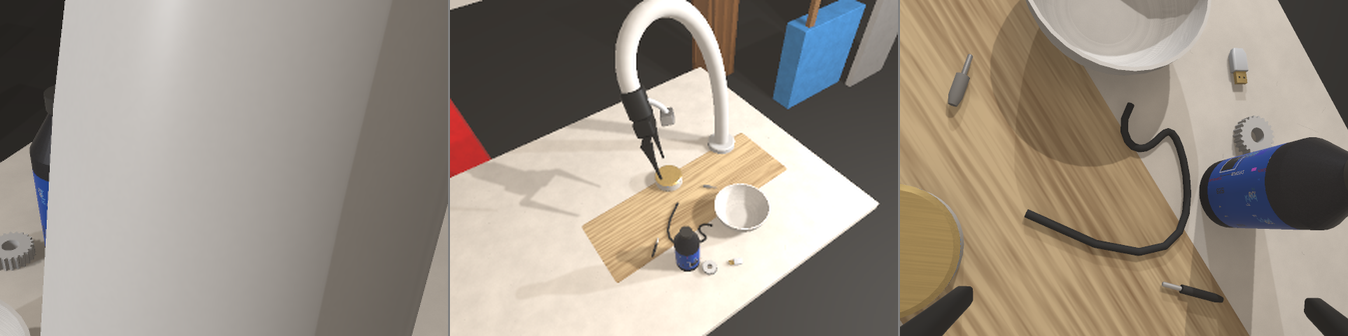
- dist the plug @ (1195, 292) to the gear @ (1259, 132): 16.4 centimeters
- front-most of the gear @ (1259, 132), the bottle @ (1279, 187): the bottle
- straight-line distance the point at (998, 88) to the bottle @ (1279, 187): 22.3 centimeters
